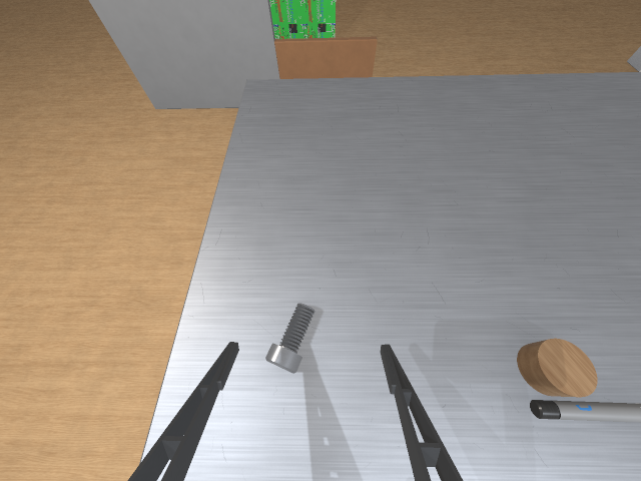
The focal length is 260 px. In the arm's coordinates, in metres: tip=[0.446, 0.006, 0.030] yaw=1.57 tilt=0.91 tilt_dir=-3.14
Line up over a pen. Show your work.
Pen: at (586, 411)
Where the gripper would land if lowered straight down: (314, 359)
Gap right in the picture ≈ 0.180 m
Gap up in the picture ≈ -0.030 m
Picture right, in the arm's axes = (cos(yaw), sin(yaw)) = (cos(1.57), sin(1.57)) = (0.001, 1.000)
Picture up, in the arm's axes = (-sin(yaw), cos(yaw)) = (-1.000, 0.001)
Move = gap right * picture right + gap up * picture up = 0.180 * (0.001, 1.000) + (-0.030) * (-1.000, 0.001) = (0.030, 0.180) m
New position = tip + move = (0.446, 0.006) + (0.030, 0.180) = (0.476, 0.186) m
Length of the move = sqrt(0.030^2 + 0.180^2) = 0.182 m
Already lined up (within 0.02 m)? 0.182 >= 0.02, so no
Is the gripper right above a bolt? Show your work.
Bolt: at (291, 340)
Where the gripper would land if lowered straight down: (314, 359)
Gap right in the picture ≈ -0.016 m
Gap up in the picture ≈ 0.011 m
Picture right, in the arm's axes = (cos(yaw), sin(yaw)) = (cos(1.57), sin(1.57)) = (0.001, 1.000)
Picture up, in the arm's axes = (-sin(yaw), cos(yaw)) = (-1.000, 0.001)
Move = gap right * picture right + gap up * picture up = -0.016 * (0.001, 1.000) + 0.011 * (-1.000, 0.001) = (-0.011, -0.016) m
New position = tip + move = (0.446, 0.006) + (-0.011, -0.016) = (0.435, -0.010) m
Length of the move = sqrt((-0.011)^2 + (-0.016)^2) = 0.019 m
Lined up (within 0.02 m)? 0.019 < 0.02, so yes
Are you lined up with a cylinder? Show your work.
Cylinder: at (557, 369)
Where the gripper would land if lowered straight down: (314, 359)
Gap right in the picture ≈ 0.163 m
Gap up in the picture ≈ -0.006 m
Picture right, in the arm's axes = (cos(yaw), sin(yaw)) = (cos(1.57), sin(1.57)) = (0.001, 1.000)
Picture up, in the arm's axes = (-sin(yaw), cos(yaw)) = (-1.000, 0.001)
Move = gap right * picture right + gap up * picture up = 0.163 * (0.001, 1.000) + (-0.006) * (-1.000, 0.001) = (0.006, 0.163) m
New position = tip + move = (0.446, 0.006) + (0.006, 0.163) = (0.452, 0.169) m
Length of the move = sqrt(0.006^2 + 0.163^2) = 0.163 m
Lined up (within 0.02 m)? 0.163 >= 0.02, so no
